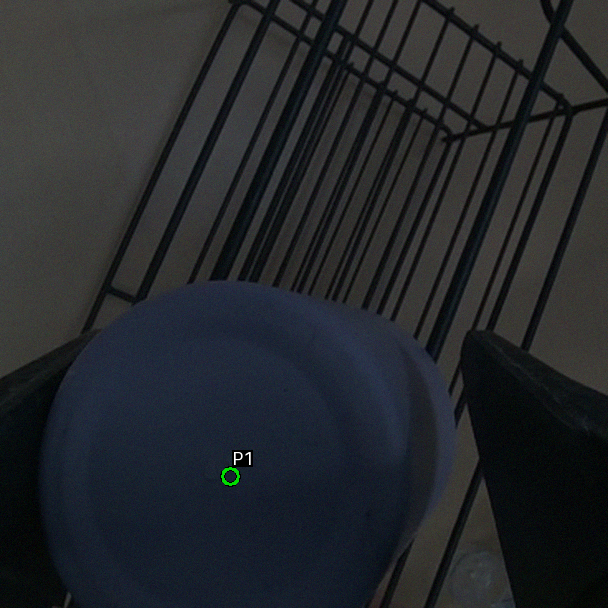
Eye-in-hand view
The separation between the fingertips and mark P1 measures 3.9 cm.
